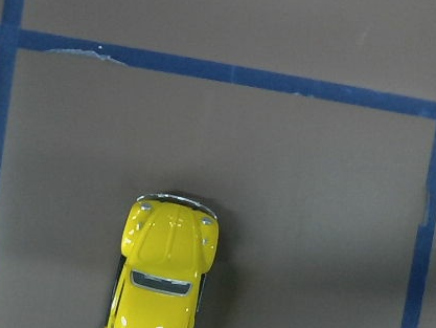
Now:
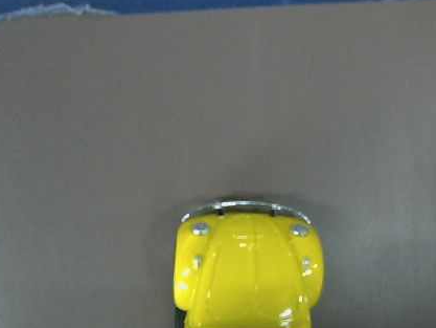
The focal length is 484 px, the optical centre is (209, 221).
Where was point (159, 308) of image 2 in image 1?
[113, 254]
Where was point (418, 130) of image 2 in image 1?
[298, 177]
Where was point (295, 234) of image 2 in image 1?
[203, 223]
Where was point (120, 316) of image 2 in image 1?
[87, 254]
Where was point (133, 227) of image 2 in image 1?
[107, 199]
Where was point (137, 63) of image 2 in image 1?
[132, 97]
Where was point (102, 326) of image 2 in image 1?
[74, 257]
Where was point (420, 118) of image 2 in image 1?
[301, 171]
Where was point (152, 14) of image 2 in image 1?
[148, 69]
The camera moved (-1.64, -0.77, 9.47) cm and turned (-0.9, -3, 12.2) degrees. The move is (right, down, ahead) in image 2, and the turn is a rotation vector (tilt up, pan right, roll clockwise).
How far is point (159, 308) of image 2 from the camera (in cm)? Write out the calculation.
Same point in image 1: (113, 254)
Lens distortion: small
With the camera's turn undone = (113, 254) rotated by (0.9, 3, -12.2) degrees = (147, 263)
Parallax in y = 263 - 308 = -45 px
Pixels from centre = 263 - 221 = 42 px
Depth = (focal length · move down - pixels from centre · move ahead) / parallax = (484 · (-0.77) - 42 · 9.47) / (-45) = (-372.68 - 397.74) / (-45) = -770.42 / (-45) = 17.1 cm
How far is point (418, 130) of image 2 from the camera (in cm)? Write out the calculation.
Same point in image 1: (298, 177)
Lens distortion: small
With the camera's turn undone = (298, 177) rotated by (0.9, 3, -12.2) degrees = (312, 148)
Parallax in x = 312 - 418 = -106 px
Pixels from centre = 312 - 209 = 103 px
Depth = (focal length · move right - pixels from centre · move ahead) / parallax = (484 · (-1.64) - 103 · 9.47) / (-106) = (-793.76 - 975.41) / (-106) = -1769.17 / (-106) = 16.7 cm
